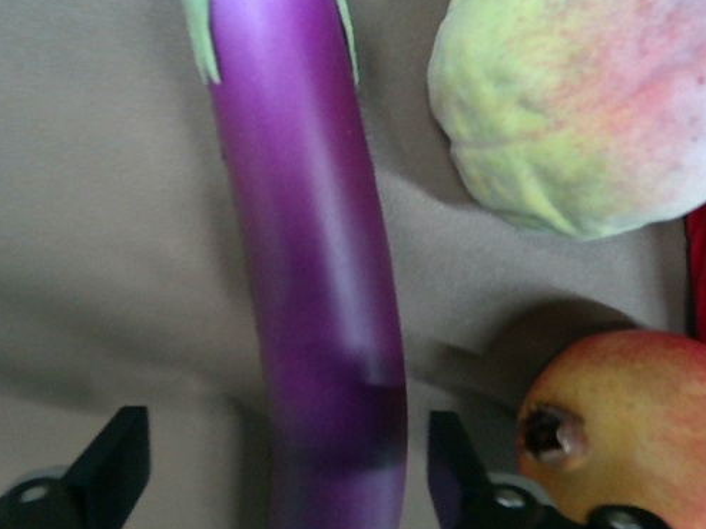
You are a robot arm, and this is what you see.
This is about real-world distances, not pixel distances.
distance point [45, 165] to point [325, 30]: 8.7 cm
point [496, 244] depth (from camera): 17.7 cm
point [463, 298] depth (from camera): 18.0 cm
